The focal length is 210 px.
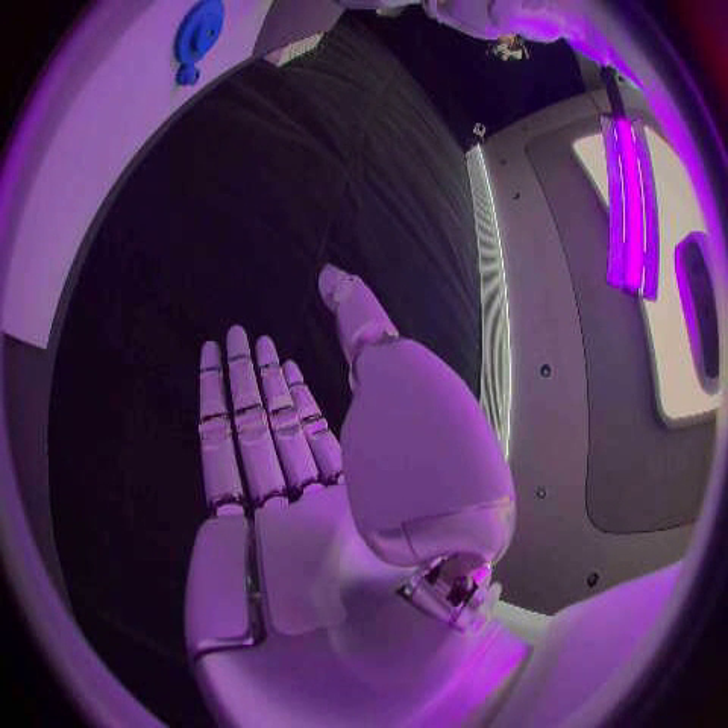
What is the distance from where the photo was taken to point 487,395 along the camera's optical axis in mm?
1328

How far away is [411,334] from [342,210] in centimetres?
50.4

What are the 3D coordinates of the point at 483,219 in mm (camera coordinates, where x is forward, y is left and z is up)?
(1529, -1176, 1090)

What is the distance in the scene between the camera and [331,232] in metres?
0.64

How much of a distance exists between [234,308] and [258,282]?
89 mm

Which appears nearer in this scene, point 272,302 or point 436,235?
point 272,302

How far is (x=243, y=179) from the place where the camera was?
445 mm

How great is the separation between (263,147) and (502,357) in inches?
69.37

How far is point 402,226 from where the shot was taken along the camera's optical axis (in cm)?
87.0

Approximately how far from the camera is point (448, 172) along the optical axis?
1.29m

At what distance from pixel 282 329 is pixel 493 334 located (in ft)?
5.03

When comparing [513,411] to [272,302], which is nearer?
[272,302]

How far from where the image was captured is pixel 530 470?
1.10 metres

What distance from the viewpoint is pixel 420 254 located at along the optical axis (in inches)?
37.31

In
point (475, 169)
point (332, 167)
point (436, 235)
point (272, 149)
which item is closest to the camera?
point (272, 149)

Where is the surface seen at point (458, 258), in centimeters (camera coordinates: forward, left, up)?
(123.0, -68.7, 57.3)

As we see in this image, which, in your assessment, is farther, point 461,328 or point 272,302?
point 461,328

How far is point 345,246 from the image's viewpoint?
676 mm

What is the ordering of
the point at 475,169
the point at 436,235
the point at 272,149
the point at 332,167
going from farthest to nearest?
the point at 475,169
the point at 436,235
the point at 332,167
the point at 272,149

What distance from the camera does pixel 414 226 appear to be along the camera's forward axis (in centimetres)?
93.3

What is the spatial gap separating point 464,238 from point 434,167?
19.35 inches

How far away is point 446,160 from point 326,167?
53.86 inches

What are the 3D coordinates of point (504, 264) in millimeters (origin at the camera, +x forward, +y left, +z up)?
(1408, -1253, 676)
